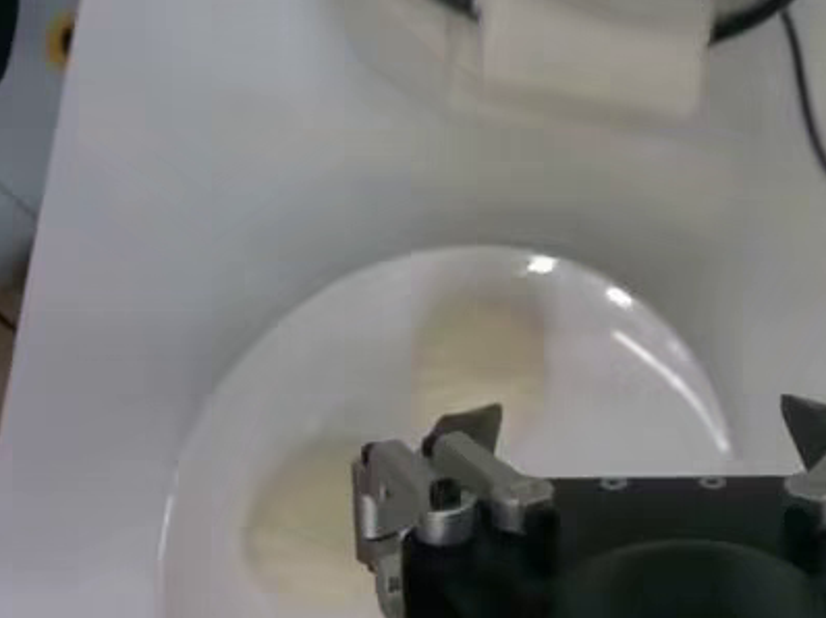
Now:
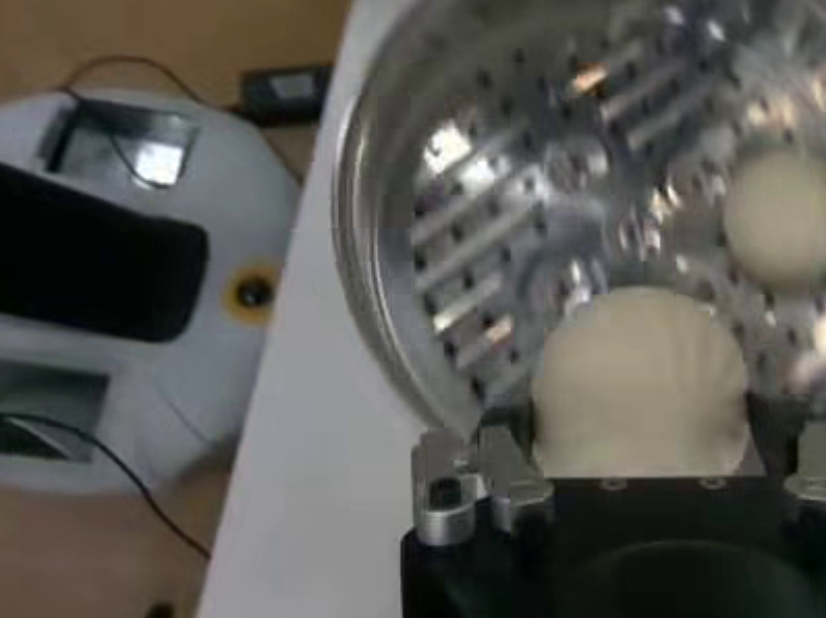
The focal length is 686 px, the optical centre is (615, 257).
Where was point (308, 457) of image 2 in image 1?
[166, 93]
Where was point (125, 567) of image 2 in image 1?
out of view
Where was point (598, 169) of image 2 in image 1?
out of view
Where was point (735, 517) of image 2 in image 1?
on the gripper
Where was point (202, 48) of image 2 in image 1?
out of view
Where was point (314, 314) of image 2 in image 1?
out of view
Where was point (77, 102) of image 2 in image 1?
out of view
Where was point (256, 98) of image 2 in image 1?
out of view
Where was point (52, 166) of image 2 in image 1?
out of view
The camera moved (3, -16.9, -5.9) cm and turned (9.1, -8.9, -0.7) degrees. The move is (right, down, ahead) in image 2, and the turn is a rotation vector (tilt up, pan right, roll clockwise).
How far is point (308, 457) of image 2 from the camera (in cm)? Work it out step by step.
Match in image 1: (166, 93)
Lens distortion: small
Without the rotation = (166, 93) rotated by (-9.1, 8.9, 0.7) degrees = (315, 209)
Disparity in y = 209 − 457 = -248 px
Pixels from centre = 209 − 257 = -48 px
Depth = (focal length × move down − pixels from centre × move ahead) ÷ disparity = (686 × (-16.9) − (-48) × (-5.9)) ÷ (-248) = (-11593.4 − 283.2) ÷ (-248) = -11876.6 ÷ (-248) = 47.9 cm
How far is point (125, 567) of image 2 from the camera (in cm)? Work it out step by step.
Match in image 1: out of view, so can't triangulate
Depth by eye ≈ 106.1 cm
